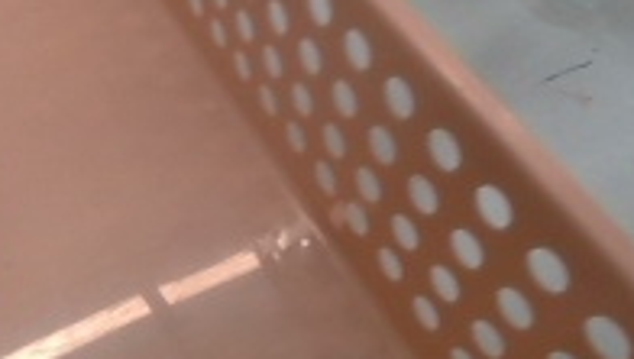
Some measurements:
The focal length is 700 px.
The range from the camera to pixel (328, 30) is 0.159 m.
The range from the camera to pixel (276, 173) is 0.211 m.
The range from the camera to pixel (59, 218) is 0.196 m.
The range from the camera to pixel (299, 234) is 0.201 m.
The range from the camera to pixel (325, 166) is 0.186 m.
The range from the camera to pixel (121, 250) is 0.192 m.
